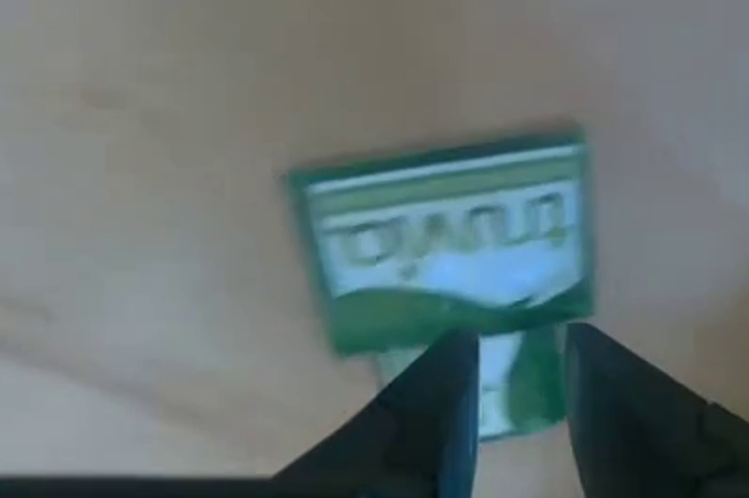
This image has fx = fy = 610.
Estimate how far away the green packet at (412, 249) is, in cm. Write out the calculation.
Actual span ≈ 5.0 cm
Edges: (310, 266), (590, 221)
Span in the image = √((590 − 310)² + (266 − 221)²) = 284 px
Distance = focal length × actual span / span in the image = 610 × 5.0 / 284 = 10.7 cm
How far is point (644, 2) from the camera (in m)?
0.087
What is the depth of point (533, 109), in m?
0.095
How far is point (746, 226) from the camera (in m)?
0.108
